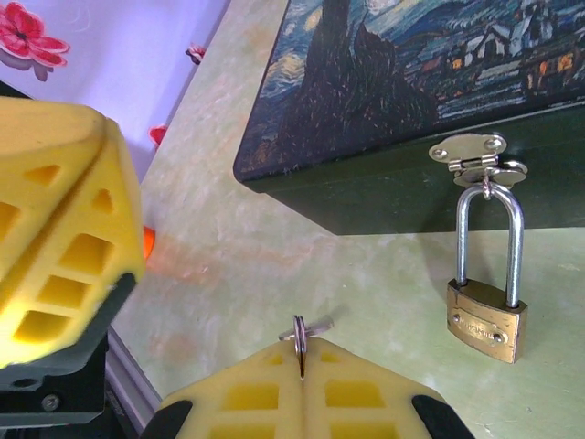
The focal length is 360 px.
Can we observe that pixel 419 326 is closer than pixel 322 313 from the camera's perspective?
Yes

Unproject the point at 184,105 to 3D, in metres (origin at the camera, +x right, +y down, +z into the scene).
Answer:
(-0.181, -0.187, 0.578)

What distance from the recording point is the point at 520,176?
0.117 meters

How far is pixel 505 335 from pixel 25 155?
0.526 ft

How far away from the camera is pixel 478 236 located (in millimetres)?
176

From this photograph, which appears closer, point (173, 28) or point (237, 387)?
point (237, 387)

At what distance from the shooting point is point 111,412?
33.5 cm

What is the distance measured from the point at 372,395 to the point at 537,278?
0.398 ft

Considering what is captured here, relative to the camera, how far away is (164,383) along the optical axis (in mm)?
313

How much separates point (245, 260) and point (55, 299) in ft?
0.706

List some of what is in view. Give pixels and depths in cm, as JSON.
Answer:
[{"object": "painted box", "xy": [384, 101], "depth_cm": 13.4}, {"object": "padlock", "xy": [486, 320], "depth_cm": 14.0}, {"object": "key", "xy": [302, 336], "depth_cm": 8.8}]

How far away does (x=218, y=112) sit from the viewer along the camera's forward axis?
46.6cm

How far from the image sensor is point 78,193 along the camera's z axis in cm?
7.7

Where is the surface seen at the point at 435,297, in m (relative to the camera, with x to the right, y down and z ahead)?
(0.071, 0.039, 0.179)

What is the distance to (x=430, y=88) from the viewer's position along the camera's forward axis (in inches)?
4.77

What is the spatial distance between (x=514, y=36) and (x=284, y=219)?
202 mm

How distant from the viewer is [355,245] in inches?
8.93

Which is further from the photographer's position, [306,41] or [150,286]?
[150,286]
